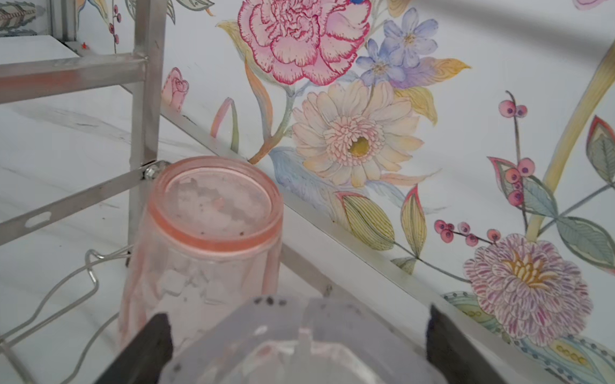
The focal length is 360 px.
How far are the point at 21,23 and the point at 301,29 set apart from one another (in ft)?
1.654

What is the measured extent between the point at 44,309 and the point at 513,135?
35.6cm

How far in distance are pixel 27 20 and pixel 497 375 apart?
741 millimetres

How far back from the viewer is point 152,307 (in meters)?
0.141

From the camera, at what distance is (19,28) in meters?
0.540

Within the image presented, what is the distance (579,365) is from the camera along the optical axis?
1.072 ft

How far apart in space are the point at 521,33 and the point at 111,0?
544mm

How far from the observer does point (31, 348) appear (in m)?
0.216

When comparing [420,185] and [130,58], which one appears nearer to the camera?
[130,58]

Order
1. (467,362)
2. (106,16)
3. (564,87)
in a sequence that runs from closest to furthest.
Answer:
(467,362) < (564,87) < (106,16)

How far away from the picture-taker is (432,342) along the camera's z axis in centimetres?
9.8

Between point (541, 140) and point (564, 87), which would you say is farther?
point (541, 140)

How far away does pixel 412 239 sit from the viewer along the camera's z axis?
36.9 centimetres

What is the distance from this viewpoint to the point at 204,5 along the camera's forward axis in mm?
415

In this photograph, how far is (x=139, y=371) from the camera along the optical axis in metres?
0.079

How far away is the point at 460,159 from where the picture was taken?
0.324 m

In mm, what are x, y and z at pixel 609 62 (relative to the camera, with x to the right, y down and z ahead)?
(211, -86, 248)

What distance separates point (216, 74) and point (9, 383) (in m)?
0.336

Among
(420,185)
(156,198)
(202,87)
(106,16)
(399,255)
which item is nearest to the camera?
(156,198)

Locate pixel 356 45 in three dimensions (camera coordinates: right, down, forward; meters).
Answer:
(0.047, -0.135, 0.335)

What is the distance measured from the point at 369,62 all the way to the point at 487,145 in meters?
0.125

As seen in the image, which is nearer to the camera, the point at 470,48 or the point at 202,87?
the point at 470,48

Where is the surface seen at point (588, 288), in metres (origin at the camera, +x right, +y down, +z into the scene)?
(0.222, 0.068, 0.308)
